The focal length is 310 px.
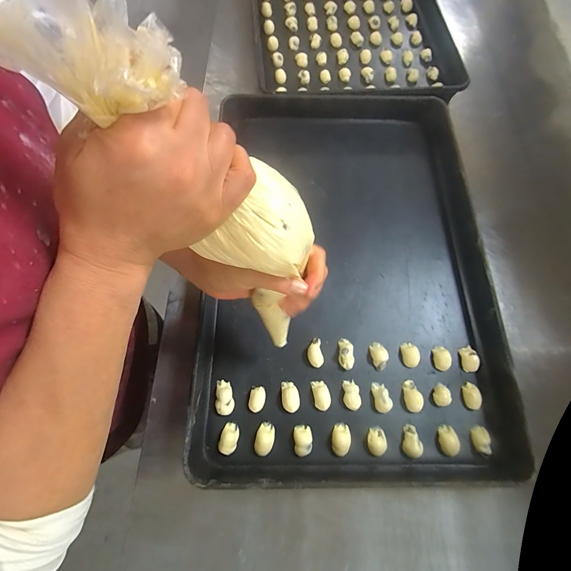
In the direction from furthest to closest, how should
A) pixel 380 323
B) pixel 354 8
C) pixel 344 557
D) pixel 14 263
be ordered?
pixel 354 8 → pixel 380 323 → pixel 344 557 → pixel 14 263

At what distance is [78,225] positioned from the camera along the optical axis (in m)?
0.173

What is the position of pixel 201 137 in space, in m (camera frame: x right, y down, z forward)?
(-0.049, -0.086, 0.181)

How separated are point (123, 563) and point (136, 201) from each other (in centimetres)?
39.5

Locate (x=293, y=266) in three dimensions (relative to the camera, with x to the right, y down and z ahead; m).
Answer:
(0.006, -0.015, 0.249)

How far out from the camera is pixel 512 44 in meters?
0.630

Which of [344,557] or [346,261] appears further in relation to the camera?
[346,261]

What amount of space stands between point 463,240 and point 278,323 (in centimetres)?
31.2

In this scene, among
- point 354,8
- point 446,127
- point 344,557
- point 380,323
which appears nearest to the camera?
point 344,557

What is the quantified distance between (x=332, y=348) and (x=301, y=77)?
0.526 m

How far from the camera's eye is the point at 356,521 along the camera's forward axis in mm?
351

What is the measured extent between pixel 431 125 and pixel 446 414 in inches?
18.07

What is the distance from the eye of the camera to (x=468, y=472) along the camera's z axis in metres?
0.364

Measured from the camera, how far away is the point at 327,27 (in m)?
0.662

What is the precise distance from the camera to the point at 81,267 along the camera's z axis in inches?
7.18

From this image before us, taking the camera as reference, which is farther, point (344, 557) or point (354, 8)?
point (354, 8)

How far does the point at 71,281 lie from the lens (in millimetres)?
181

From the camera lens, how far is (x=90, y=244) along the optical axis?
17.9 cm

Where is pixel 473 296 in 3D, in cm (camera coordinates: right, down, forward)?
(25.9, 1.5, 42.6)

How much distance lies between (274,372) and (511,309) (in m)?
0.345

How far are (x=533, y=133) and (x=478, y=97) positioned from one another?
120mm

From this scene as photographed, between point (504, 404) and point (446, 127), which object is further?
point (446, 127)

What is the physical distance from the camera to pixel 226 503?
0.360 meters
